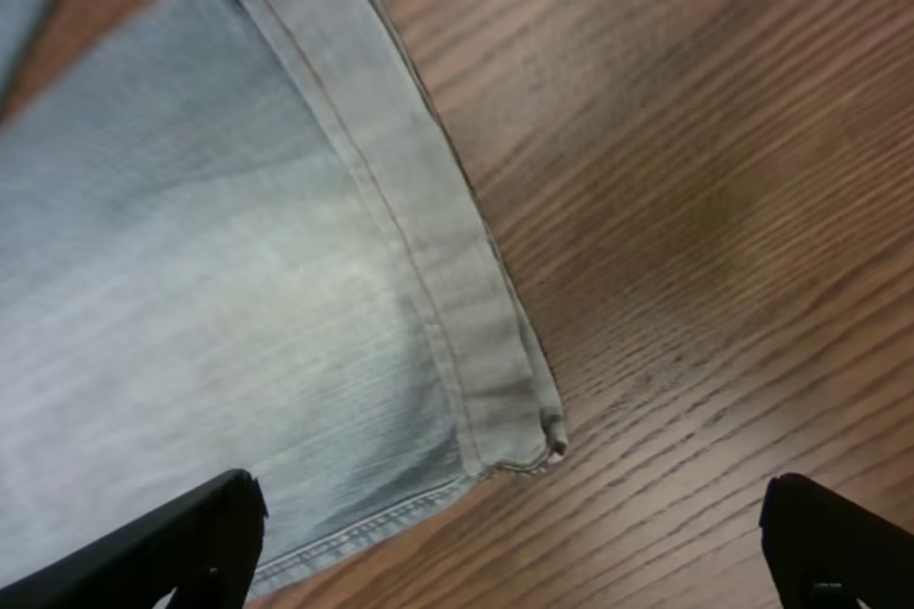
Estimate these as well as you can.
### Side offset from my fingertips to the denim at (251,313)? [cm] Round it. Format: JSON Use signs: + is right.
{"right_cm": -10}

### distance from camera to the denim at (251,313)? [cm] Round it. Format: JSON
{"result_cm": 20}

